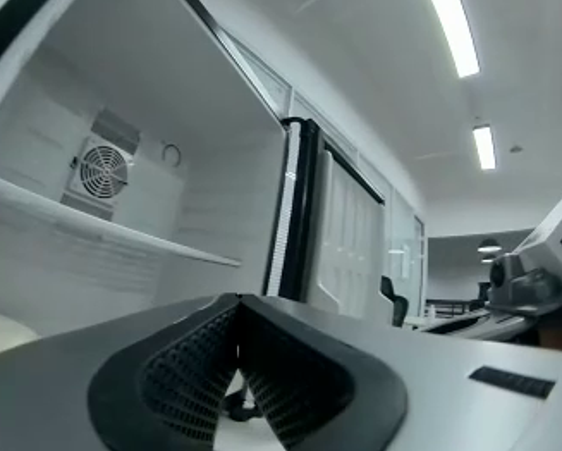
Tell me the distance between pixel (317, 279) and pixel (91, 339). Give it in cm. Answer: around 35.9 cm
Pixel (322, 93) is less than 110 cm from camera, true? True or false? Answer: false
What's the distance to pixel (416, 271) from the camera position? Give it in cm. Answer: around 442.7 cm
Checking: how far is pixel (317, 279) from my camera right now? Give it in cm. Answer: around 40.6 cm
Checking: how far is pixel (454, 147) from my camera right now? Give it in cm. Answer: around 400.1 cm
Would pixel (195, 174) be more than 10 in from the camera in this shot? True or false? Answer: true
